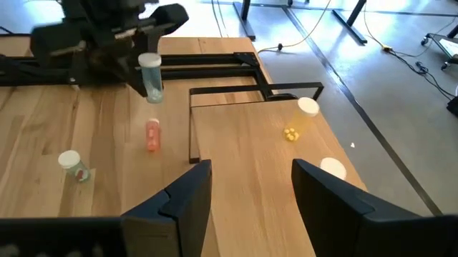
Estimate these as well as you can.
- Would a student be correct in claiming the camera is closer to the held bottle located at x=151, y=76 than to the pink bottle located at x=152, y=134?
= yes
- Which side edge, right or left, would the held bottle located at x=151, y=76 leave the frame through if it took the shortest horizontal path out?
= left
